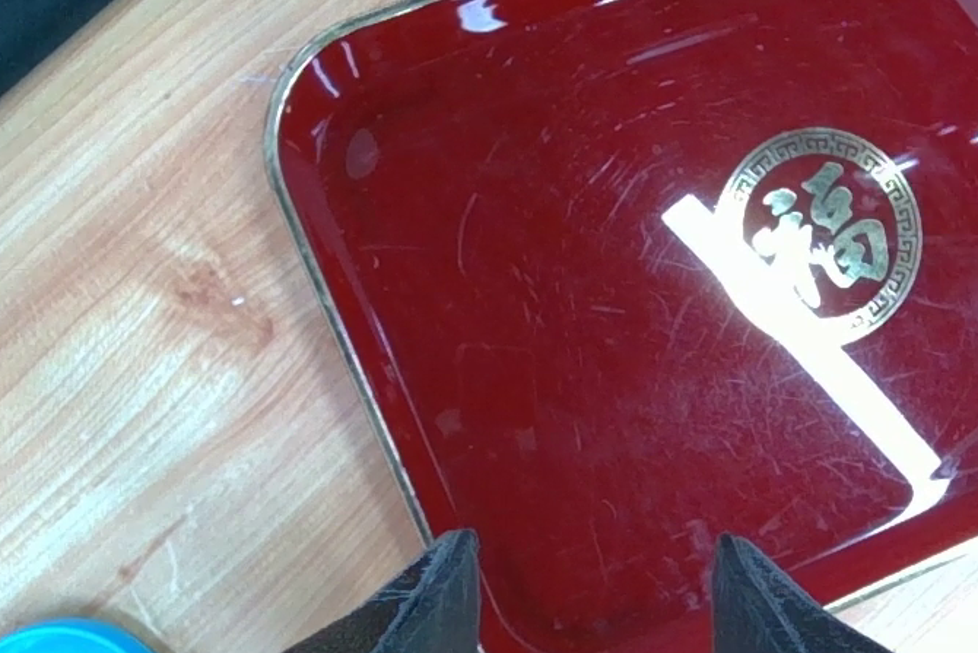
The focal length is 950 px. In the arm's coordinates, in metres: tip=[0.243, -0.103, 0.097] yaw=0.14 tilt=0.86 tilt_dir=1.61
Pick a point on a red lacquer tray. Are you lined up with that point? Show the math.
Red lacquer tray: at (724, 181)
Going straight down, the gripper lands at: (554, 510)
Offset right in the image: about 0.043 m
Offset up in the image: about 0.083 m
Image right, in the arm's axes = (cos(yaw), sin(yaw)) = (cos(0.14), sin(0.14)) = (0.990, 0.140)
Image up, in the arm's axes = (-sin(yaw), cos(yaw)) = (-0.140, 0.990)
Move = offset right * image right + offset up * image up = 0.043 * (0.990, 0.140) + 0.083 * (-0.140, 0.990) = (0.031, 0.088) m
Goal = tip + move = (0.243, -0.103) + (0.031, 0.088) = (0.274, -0.015) m
Length of the move = sqrt(0.031^2 + 0.088^2) = 0.093 m
Lined up (within 0.02 m)? 0.093 >= 0.02, so no
